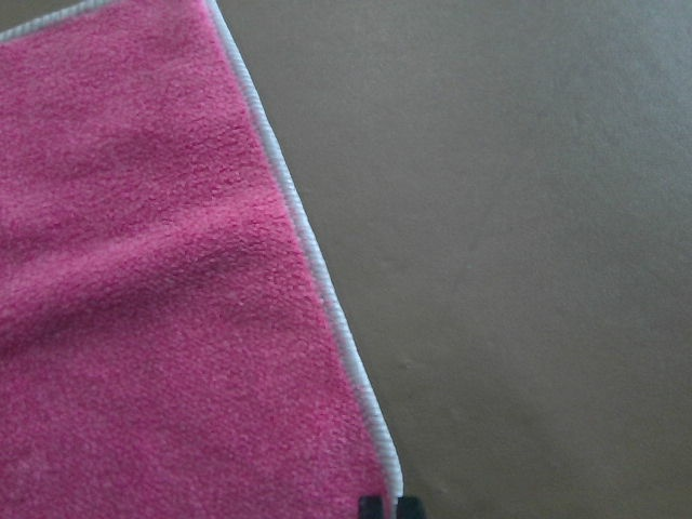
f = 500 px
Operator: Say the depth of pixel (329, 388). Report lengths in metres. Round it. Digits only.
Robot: 0.17
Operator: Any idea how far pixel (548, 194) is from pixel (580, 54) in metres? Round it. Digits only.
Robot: 0.06
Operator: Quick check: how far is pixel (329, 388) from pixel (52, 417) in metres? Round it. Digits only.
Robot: 0.09
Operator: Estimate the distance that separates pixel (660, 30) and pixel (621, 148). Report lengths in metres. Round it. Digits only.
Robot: 0.05
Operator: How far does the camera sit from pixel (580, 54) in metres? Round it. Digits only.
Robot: 0.20
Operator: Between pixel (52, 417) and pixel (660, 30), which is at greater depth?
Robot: pixel (660, 30)
